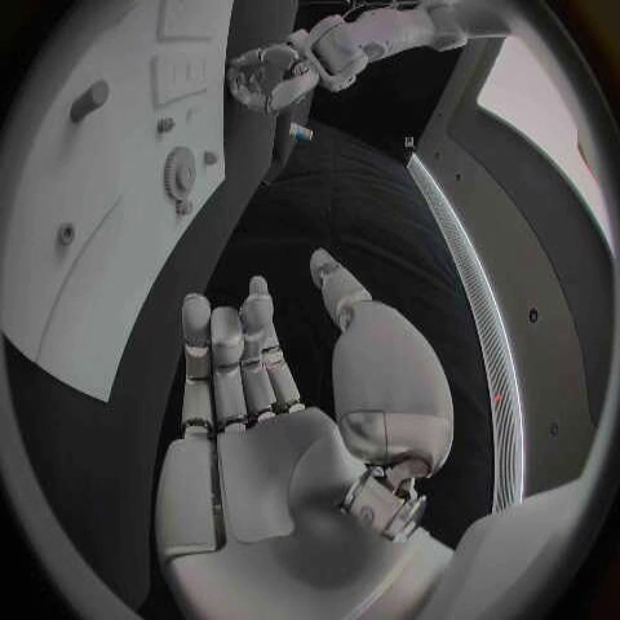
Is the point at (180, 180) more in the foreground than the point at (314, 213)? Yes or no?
Yes
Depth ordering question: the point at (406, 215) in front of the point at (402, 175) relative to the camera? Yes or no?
Yes
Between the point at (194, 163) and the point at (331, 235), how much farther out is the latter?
78.8 cm
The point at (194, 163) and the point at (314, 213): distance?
91.8 cm
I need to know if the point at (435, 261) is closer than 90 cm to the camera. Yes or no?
No
